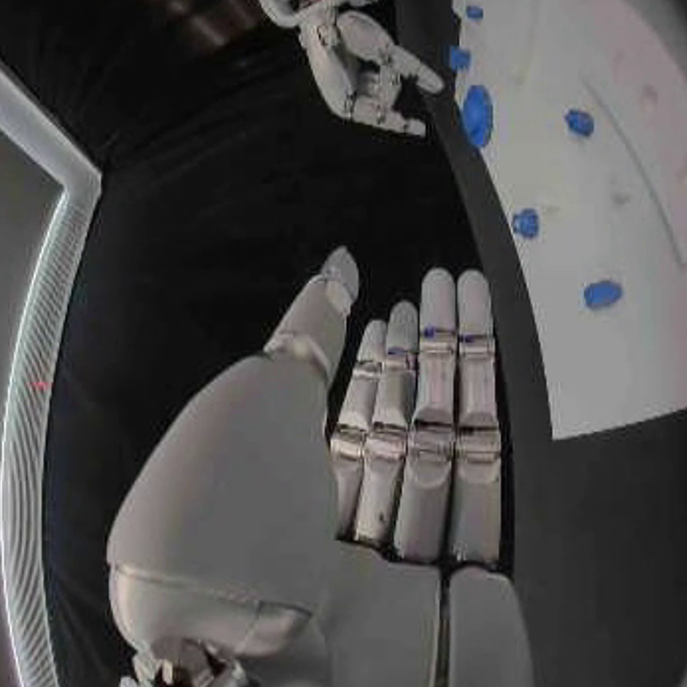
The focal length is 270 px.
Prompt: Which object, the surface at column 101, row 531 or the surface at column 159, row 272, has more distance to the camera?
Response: surface at column 159, row 272

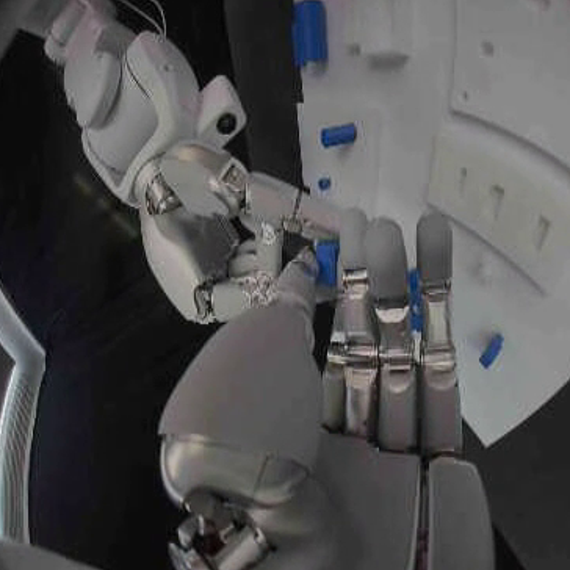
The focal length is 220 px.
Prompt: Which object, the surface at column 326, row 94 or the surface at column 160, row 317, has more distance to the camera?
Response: surface at column 160, row 317

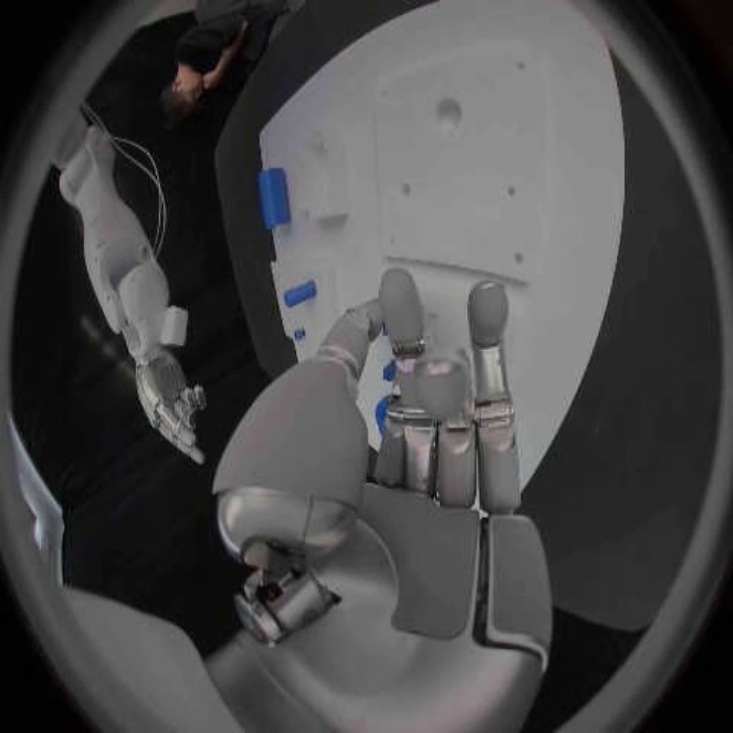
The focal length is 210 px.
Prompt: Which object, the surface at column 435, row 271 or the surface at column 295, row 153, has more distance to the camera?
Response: surface at column 295, row 153

